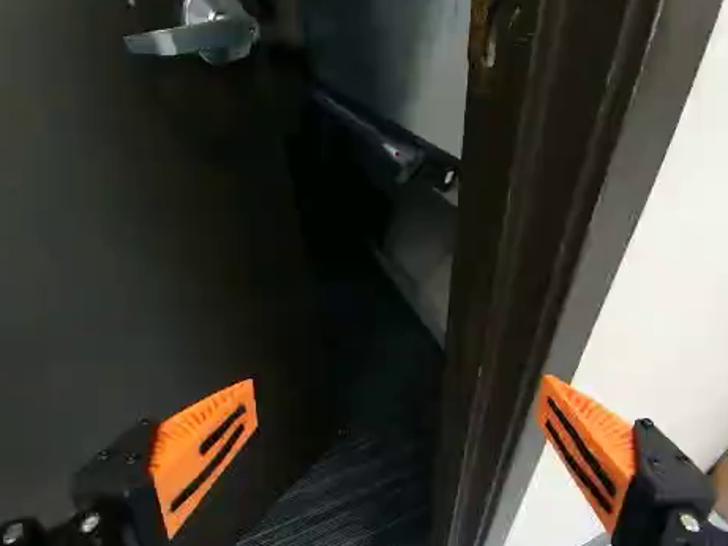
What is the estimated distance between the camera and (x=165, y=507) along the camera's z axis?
117 millimetres

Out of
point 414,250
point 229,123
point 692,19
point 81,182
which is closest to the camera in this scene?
point 692,19

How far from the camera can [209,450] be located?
145 millimetres

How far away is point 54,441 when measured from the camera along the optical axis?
1.731ft

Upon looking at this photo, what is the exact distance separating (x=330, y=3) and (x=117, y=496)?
5.711 ft

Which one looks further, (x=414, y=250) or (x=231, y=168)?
(x=414, y=250)

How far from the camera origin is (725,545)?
8.9cm

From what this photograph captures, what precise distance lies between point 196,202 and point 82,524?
529mm

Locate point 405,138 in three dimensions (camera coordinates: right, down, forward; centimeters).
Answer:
(12.2, -39.5, 113.5)

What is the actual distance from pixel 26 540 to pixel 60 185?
46.6 centimetres

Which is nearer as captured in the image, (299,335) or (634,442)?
(634,442)

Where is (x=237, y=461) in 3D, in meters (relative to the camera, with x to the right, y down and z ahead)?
(-0.274, 0.410, 0.806)

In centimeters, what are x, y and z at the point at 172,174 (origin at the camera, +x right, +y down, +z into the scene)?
(-25.7, -13.2, 53.7)

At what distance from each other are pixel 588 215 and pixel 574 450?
119 millimetres

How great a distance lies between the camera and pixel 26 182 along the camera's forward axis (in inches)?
16.87

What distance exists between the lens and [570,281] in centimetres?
21.6

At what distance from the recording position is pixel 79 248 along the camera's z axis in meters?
0.482

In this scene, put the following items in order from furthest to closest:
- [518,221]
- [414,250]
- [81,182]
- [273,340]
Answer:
[414,250]
[273,340]
[81,182]
[518,221]

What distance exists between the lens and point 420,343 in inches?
55.48

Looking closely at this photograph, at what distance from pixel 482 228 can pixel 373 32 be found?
1130 mm

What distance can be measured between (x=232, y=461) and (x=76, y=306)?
1.550 feet

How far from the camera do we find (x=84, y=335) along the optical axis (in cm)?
51.5

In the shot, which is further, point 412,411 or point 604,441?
point 412,411
